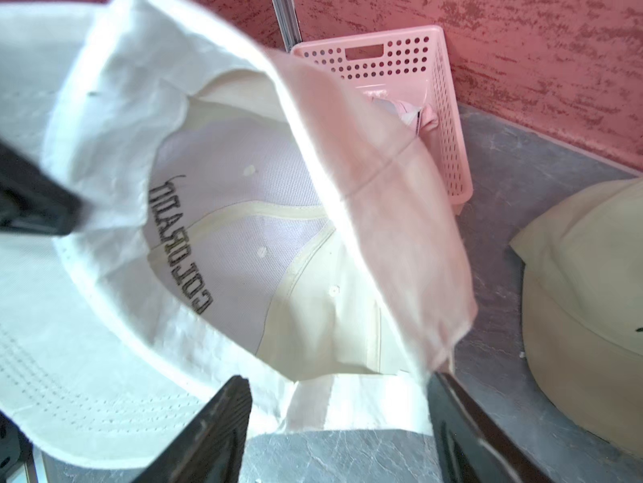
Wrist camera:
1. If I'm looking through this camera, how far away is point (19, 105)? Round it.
0.08 meters
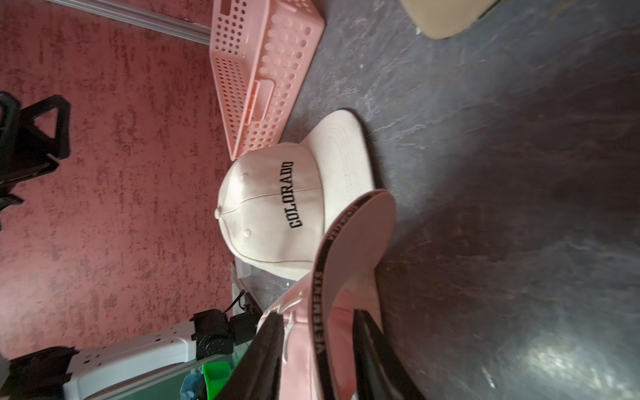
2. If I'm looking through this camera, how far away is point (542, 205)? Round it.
0.13 meters
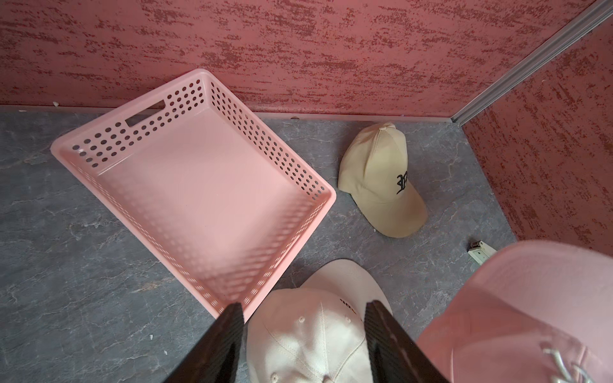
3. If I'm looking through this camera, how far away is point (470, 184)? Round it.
0.63 meters
